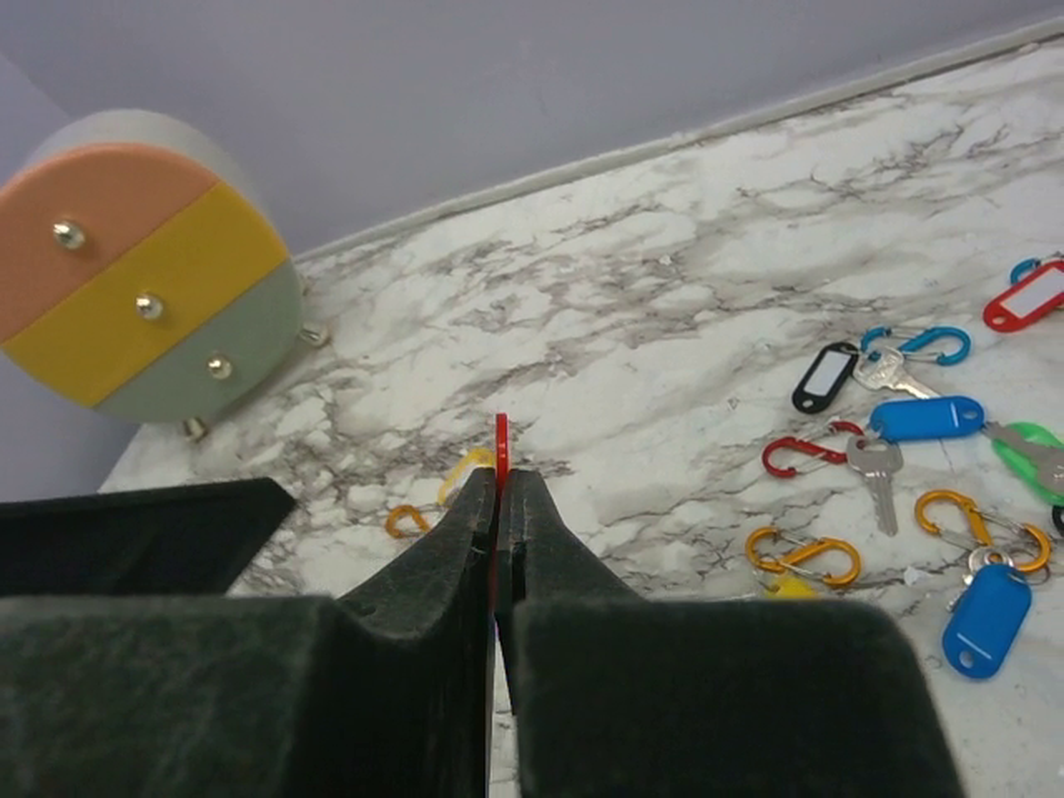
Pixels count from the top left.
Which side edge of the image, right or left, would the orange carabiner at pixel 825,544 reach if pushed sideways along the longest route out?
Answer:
left
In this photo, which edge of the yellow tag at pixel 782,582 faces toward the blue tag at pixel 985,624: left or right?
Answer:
right
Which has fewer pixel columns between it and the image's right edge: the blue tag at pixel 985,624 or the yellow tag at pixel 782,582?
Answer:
the blue tag
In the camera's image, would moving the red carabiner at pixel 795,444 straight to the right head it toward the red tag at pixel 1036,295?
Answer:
yes
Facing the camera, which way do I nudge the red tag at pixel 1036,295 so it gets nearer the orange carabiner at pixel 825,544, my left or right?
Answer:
right
